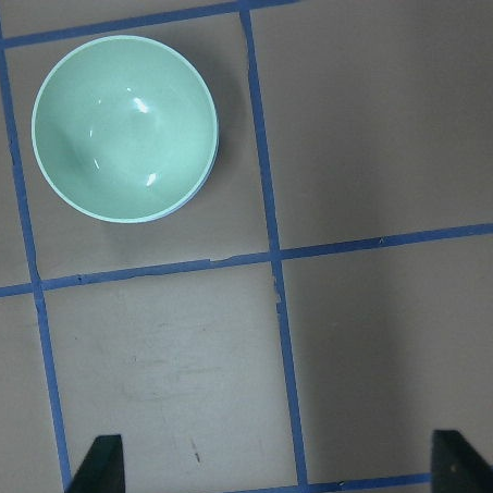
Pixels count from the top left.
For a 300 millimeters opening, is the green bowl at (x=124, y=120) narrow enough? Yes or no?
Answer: yes
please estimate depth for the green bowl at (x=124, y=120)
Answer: 474 millimeters
